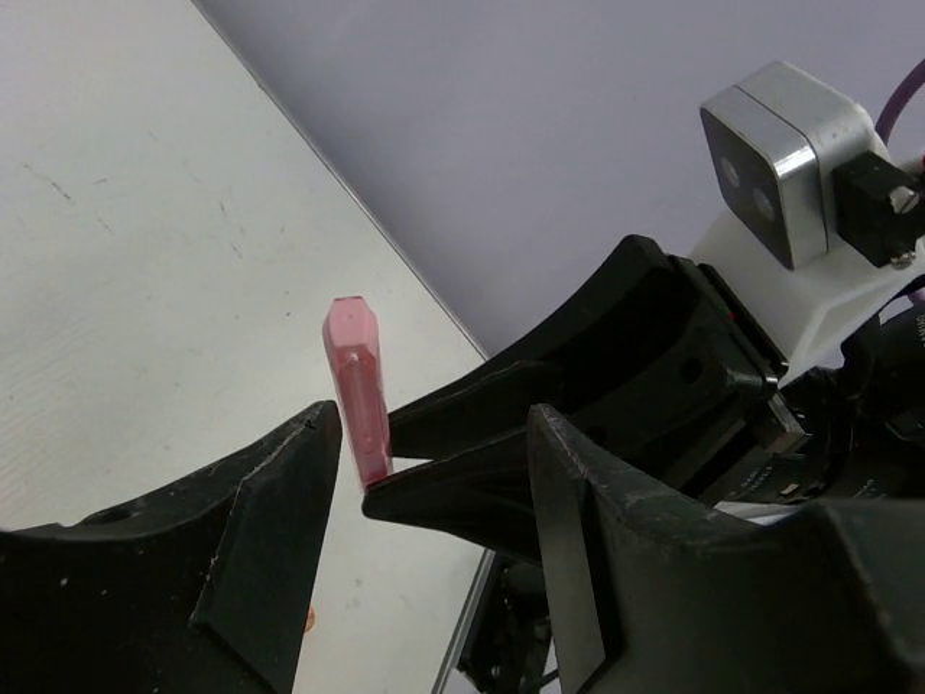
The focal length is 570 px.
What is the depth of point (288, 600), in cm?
10.6
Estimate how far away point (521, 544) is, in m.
0.198
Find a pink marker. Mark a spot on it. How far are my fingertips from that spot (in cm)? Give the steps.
Where the fingertips would meet: at (431, 416), depth ≈ 14.9 cm
Pink marker: at (351, 328), depth ≈ 14.8 cm
Forward = object depth - fingertip depth = 14.8 - 14.9 = -0.1 cm
Right of the fingertips ≈ -2.1 cm
Down from the fingertips ≈ -2.3 cm
Distance = sqrt(forward^2 + right^2 + down^2) = sqrt((-0.1)^2 + (-2.1)^2 + (-2.3)^2) = 3.1 cm
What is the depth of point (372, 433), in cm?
16.7
